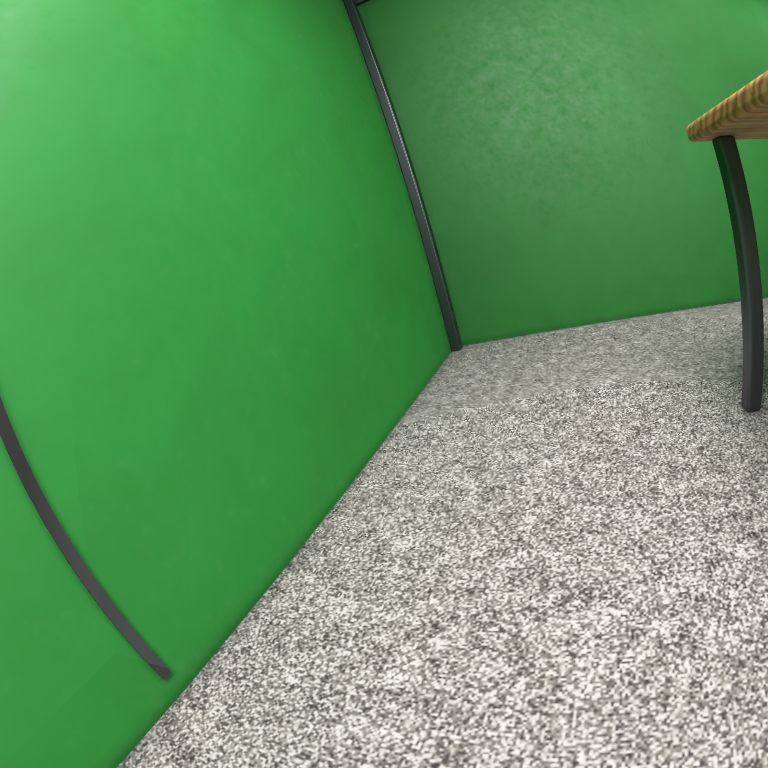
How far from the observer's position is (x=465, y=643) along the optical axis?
1.589ft

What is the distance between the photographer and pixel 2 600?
273mm

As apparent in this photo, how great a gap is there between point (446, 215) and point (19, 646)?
88.35 inches

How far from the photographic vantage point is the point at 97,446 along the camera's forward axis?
0.46 meters

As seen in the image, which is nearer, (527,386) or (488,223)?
(527,386)

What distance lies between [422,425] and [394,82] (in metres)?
1.87

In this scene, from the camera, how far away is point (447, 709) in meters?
0.39

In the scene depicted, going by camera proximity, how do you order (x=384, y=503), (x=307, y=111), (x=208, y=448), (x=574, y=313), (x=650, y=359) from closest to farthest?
1. (x=208, y=448)
2. (x=384, y=503)
3. (x=307, y=111)
4. (x=650, y=359)
5. (x=574, y=313)

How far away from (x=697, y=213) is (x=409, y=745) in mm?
2324

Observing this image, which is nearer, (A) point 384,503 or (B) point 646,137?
(A) point 384,503

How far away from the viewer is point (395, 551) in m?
0.74

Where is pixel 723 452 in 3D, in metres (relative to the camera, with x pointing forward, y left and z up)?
(0.636, -0.741, -0.150)

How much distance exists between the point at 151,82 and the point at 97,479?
760mm

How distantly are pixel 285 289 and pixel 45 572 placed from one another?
0.77 m

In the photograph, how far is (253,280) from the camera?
815mm

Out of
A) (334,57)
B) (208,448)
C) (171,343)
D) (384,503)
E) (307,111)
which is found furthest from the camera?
(334,57)

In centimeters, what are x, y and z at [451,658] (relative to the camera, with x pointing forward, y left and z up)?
(46.5, -9.6, -38.9)

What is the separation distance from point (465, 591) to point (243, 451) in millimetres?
479

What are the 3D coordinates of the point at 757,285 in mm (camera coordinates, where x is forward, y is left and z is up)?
(605, -857, 226)

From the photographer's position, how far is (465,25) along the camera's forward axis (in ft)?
4.91

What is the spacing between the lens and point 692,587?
16.01 inches

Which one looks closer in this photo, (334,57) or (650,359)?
(650,359)

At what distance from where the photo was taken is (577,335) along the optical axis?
5.821 feet
